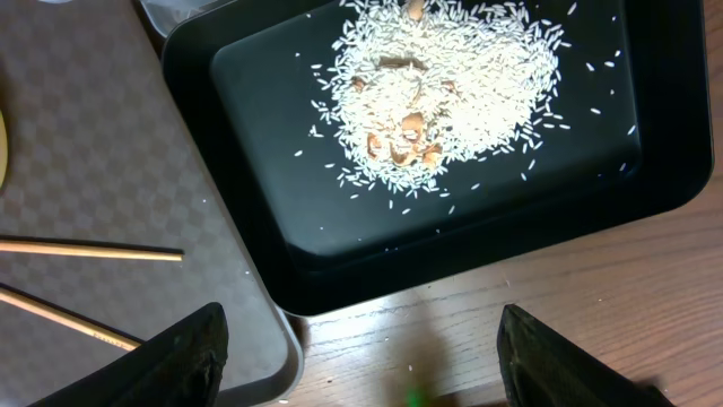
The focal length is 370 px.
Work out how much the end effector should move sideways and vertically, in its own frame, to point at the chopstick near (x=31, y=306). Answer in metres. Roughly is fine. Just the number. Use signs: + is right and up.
-0.26, -0.13
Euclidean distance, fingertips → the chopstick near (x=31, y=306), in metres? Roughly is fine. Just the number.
0.33
